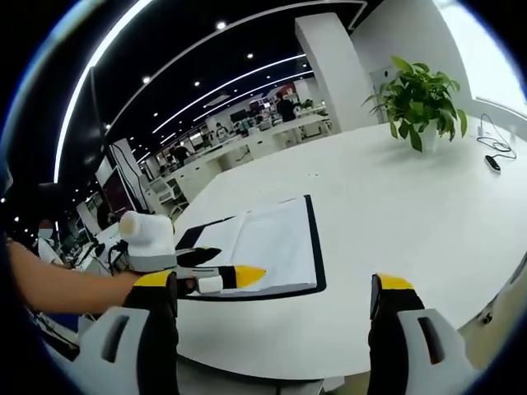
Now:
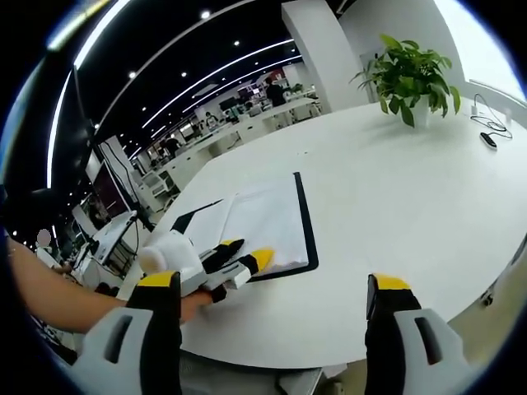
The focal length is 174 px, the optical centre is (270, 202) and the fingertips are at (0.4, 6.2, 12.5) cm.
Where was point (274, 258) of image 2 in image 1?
[285, 278]
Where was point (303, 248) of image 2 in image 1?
[312, 269]
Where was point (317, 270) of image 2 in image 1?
[325, 292]
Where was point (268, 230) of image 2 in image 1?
[278, 250]
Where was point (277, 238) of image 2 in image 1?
[287, 258]
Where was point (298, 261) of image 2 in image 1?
[307, 282]
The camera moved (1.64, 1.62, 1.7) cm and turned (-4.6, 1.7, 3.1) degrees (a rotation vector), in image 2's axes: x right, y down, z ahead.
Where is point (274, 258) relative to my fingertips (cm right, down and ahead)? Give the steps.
Same point in image 1: (285, 278)
Lens distortion: small
Corrected for the turn = (285, 278) rotated by (4.6, -1.7, -3.1) degrees = (283, 261)
Parallax in x = 283 - 274 = 9 px, too small to triangulate
Depth ≈ 27.0 cm
Right of the camera ≈ 0.7 cm
Down from the camera ≈ 9.1 cm
From the fingertips = (right, down, depth) - fingertips = (0.7, 9.1, 27.0) - (0.4, 6.2, 12.5) = (0.3, 2.9, 14.5) cm
Would the fingertips close on that exact spot? no
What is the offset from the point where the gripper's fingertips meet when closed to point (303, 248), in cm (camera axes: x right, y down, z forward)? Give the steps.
Same point in image 1: (312, 269)
Lens distortion: small
Corrected for the turn = (312, 269) rotated by (4.6, -1.7, -3.1) degrees = (309, 251)
Parallax in x = 309 - 303 = 6 px, too small to triangulate
Depth ≈ 26.5 cm
Right of the camera ≈ 5.2 cm
Down from the camera ≈ 7.3 cm
From the fingertips = (right, down, depth) - fingertips = (5.2, 7.3, 26.5) - (0.4, 6.2, 12.5) = (4.8, 1.1, 14.0) cm
Would the fingertips close on that exact spot? no
